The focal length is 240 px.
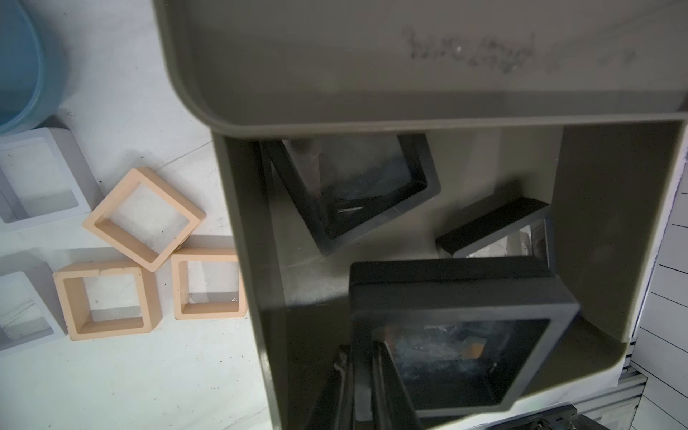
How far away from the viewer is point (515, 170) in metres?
0.16

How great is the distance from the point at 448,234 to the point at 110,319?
0.35m

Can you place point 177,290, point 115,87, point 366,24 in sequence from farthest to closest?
1. point 177,290
2. point 115,87
3. point 366,24

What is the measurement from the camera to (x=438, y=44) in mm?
65

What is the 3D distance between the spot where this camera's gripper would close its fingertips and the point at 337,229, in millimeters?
55

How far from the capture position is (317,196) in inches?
5.06

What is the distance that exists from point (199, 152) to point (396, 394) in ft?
0.86

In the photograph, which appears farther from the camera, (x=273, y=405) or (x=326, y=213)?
(x=326, y=213)

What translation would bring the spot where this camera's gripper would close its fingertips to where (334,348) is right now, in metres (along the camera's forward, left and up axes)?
(0.063, 0.013, -0.032)

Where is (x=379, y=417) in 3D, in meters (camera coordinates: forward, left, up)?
(0.062, -0.006, -0.048)

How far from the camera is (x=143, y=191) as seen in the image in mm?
236

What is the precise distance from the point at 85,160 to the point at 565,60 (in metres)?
0.34

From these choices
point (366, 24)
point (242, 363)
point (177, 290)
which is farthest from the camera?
point (242, 363)

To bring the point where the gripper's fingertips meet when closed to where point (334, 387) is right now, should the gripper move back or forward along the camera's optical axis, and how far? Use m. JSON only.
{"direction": "back", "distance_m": 0.026}

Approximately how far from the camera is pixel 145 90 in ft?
0.72

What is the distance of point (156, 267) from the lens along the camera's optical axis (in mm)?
238

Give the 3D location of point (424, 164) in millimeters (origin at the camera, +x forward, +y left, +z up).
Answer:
(127, -37, 25)

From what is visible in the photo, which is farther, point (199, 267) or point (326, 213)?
point (199, 267)

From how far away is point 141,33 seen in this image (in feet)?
0.69

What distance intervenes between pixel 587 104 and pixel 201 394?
0.43m

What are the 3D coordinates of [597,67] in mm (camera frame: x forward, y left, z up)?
(75, -75, 43)

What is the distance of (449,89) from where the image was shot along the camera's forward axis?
0.07 metres

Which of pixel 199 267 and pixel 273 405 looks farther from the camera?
pixel 199 267

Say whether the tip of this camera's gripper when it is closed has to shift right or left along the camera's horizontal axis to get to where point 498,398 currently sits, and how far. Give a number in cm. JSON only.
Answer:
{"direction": "right", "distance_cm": 6.7}

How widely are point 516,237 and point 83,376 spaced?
446 mm

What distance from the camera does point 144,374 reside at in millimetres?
279
